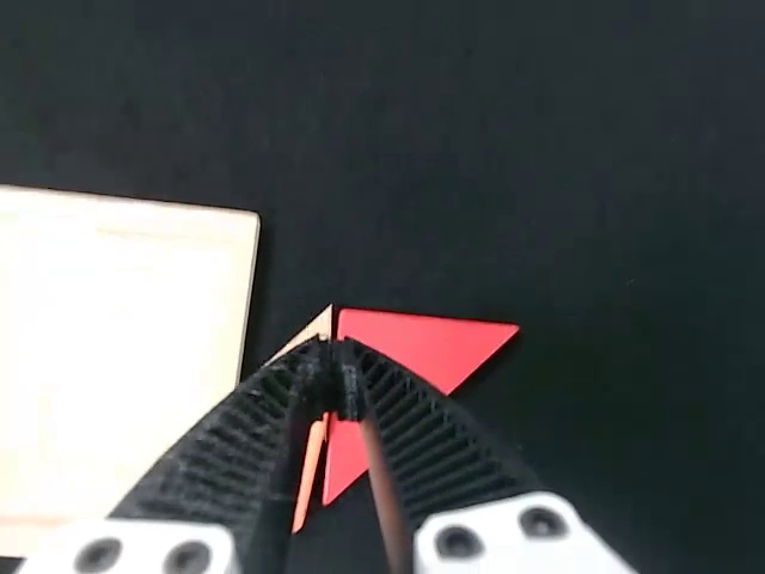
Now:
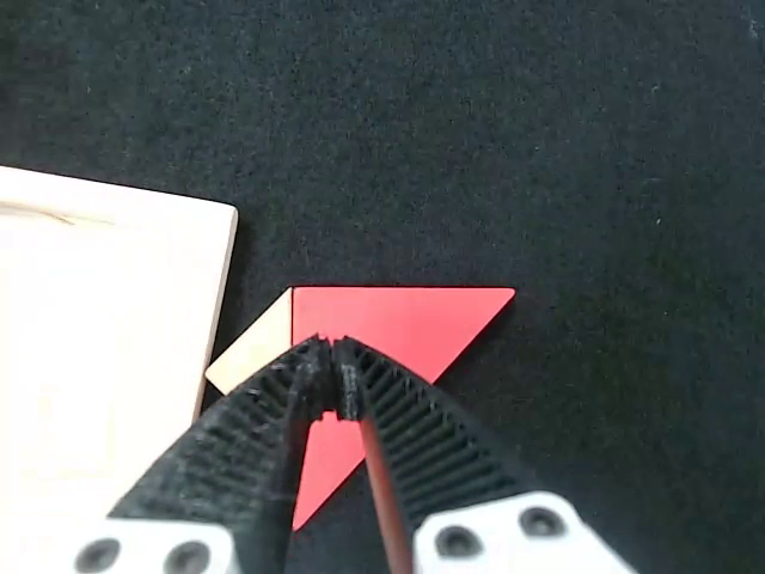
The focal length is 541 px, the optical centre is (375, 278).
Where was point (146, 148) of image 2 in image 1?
[230, 191]
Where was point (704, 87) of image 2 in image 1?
[680, 167]
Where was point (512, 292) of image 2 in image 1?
[517, 327]
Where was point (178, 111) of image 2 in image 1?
[257, 163]
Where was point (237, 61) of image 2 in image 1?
[305, 126]
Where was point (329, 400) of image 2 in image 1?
on the gripper
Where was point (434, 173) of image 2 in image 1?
[457, 224]
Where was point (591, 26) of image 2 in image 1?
[589, 113]
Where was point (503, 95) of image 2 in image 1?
[516, 164]
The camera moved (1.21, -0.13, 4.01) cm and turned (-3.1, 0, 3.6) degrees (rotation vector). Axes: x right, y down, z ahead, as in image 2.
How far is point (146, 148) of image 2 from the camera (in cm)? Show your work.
Same point in image 1: (230, 191)
Lens distortion: small
Without the rotation = (230, 191) rotated by (3.1, 0, -3.6) degrees = (222, 170)
Parallax in x = 222 - 146 = 76 px
Pixels from centre = 222 - 375 = -153 px
Depth = (focal length · move right - pixels from centre · move ahead) / parallax = (541 · 1.21 - (-153) · 4.01) / 76 = (654.61 - (-613.53)) / 76 = 1268.14 / 76 = 16.7 cm
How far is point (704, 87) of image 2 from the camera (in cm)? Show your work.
Same point in image 1: (680, 167)
Lens distortion: small
Without the rotation = (680, 167) rotated by (3.1, 0, -3.6) degrees = (676, 117)
Parallax in y = 117 - 87 = 30 px
Pixels from centre = 117 - 278 = -161 px
Depth = (focal length · move down - pixels from centre · move ahead) / parallax = (541 · (-0.13) - (-161) · 4.01) / 30 = (-70.33 - (-645.61)) / 30 = 575.28 / 30 = 19.2 cm
